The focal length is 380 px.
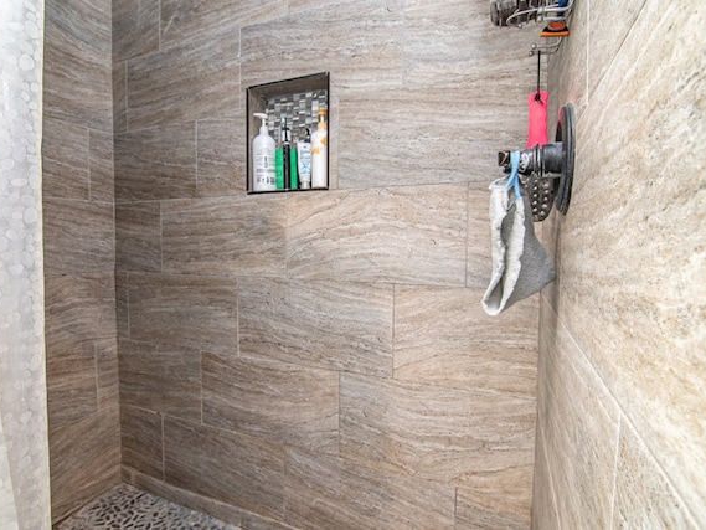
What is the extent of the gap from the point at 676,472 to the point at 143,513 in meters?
1.95

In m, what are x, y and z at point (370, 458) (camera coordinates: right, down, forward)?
(0.06, 0.67, 1.32)

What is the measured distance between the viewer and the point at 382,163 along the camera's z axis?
49.6 inches

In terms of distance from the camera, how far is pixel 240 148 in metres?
1.46

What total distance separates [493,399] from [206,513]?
1.29 meters

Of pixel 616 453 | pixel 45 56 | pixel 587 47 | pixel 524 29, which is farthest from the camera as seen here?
pixel 45 56

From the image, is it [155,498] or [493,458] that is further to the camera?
[155,498]

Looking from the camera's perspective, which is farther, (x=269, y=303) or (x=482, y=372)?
(x=269, y=303)

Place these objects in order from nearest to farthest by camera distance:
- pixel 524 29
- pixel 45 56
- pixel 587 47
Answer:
pixel 587 47 < pixel 524 29 < pixel 45 56

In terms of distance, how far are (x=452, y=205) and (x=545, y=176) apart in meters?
0.48

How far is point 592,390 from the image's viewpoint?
1.58 ft

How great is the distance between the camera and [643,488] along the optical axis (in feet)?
1.00

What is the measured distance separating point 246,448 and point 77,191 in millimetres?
1280

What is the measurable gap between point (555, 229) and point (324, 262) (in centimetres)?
74

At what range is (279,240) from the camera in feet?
4.63

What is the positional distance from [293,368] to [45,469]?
2.46 ft

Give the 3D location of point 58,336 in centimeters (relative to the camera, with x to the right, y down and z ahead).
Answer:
(-120, 29, 150)

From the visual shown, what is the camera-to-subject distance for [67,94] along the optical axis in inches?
59.8

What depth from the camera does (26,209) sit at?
2.99 feet

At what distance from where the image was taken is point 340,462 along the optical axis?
1360 mm

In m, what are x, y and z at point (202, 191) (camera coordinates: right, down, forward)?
(-0.61, -0.30, 1.52)

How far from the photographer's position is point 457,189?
1187mm

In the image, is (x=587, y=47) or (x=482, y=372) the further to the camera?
(x=482, y=372)
